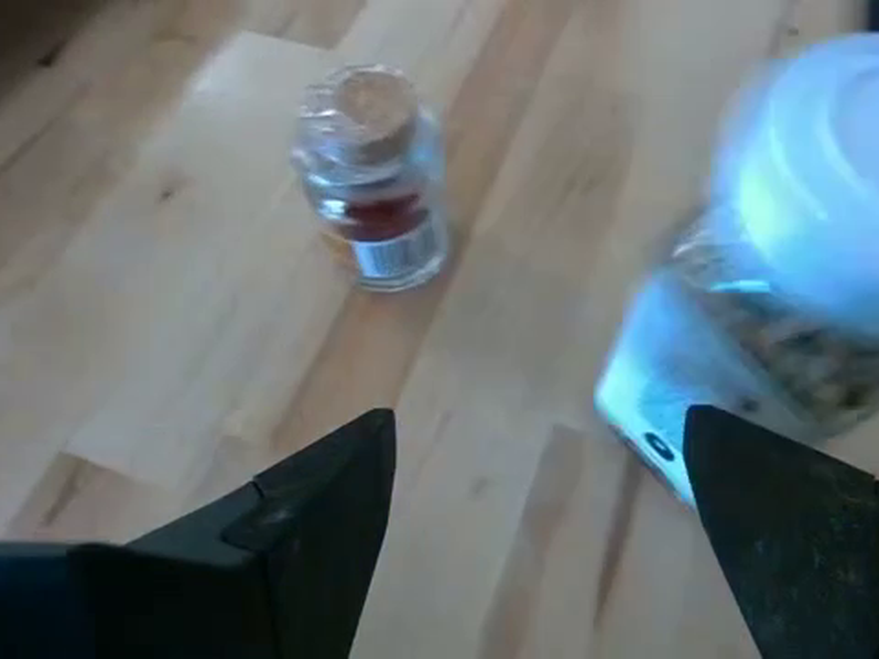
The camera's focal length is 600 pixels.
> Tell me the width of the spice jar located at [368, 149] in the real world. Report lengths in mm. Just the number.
38
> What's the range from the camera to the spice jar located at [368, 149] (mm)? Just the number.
145
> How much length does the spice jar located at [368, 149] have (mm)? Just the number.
66
